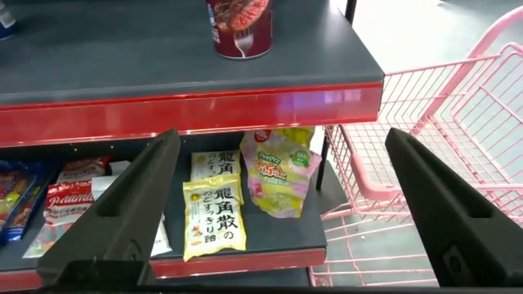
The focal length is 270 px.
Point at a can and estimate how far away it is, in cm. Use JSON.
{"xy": [240, 17], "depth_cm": 27.0}
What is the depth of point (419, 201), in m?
0.095
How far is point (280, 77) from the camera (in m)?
0.277
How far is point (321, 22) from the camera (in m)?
0.373
